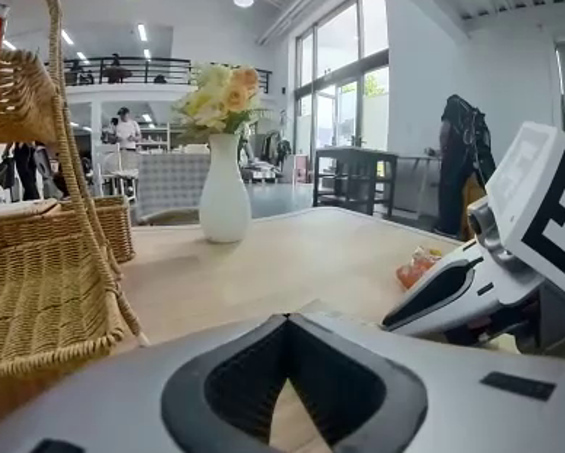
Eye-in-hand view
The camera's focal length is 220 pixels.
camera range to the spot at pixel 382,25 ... 2.87 m
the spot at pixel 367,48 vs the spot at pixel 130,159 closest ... the spot at pixel 130,159
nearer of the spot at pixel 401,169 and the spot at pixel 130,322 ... the spot at pixel 130,322
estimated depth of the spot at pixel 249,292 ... 0.26 m
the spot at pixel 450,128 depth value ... 1.83 m
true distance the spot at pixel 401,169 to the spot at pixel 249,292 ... 3.20 m
